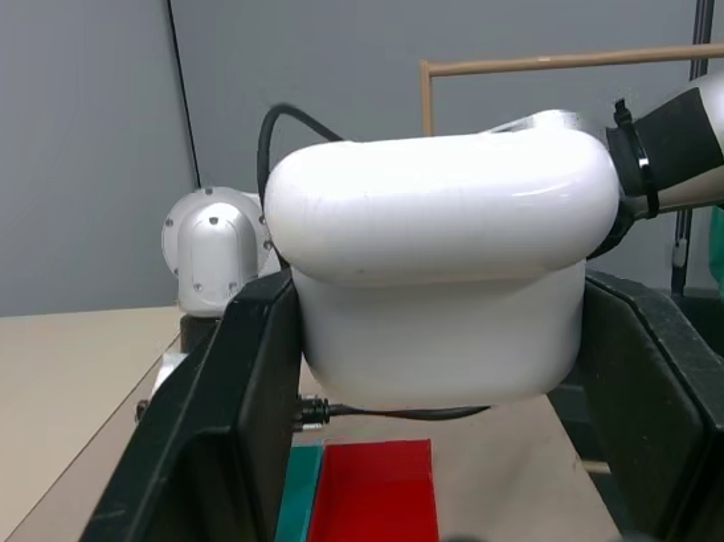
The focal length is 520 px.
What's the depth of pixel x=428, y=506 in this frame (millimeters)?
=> 321
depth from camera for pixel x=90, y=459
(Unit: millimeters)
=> 410
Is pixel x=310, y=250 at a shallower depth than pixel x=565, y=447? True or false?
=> true
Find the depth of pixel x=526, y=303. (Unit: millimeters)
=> 83
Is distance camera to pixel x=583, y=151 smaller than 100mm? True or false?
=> true
